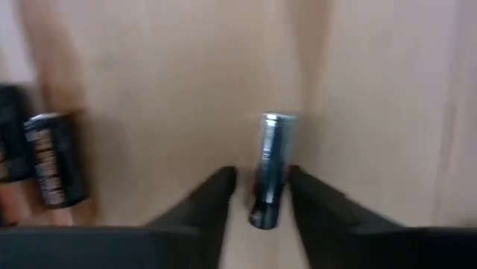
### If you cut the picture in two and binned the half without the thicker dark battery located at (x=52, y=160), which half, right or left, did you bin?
right

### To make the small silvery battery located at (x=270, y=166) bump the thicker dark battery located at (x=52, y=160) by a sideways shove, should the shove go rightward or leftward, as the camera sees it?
leftward

